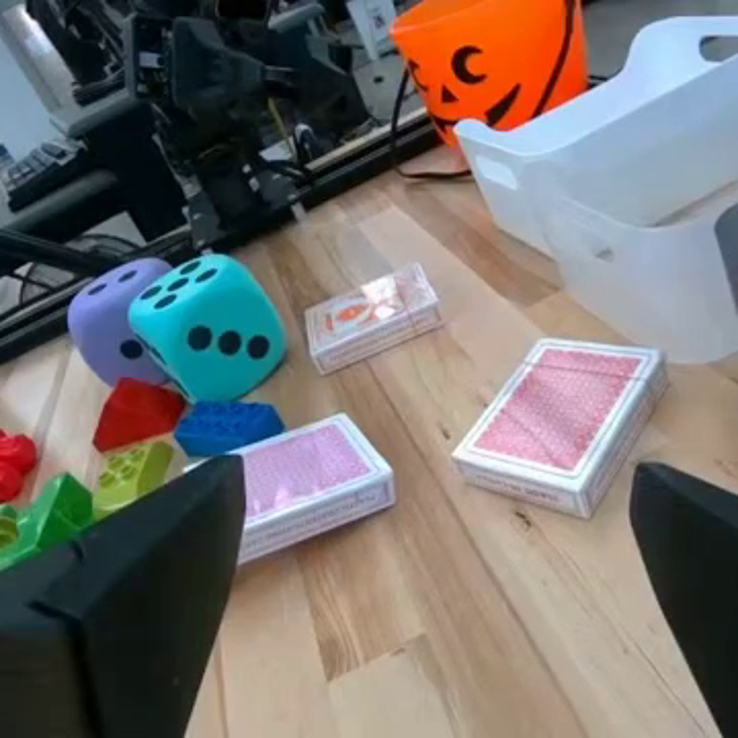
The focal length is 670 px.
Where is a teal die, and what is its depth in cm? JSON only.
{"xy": [206, 324], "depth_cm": 43.5}
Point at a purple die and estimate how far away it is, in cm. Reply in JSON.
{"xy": [115, 355], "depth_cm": 51.1}
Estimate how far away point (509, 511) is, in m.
0.296
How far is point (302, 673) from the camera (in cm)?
27.0
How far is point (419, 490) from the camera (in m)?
0.328
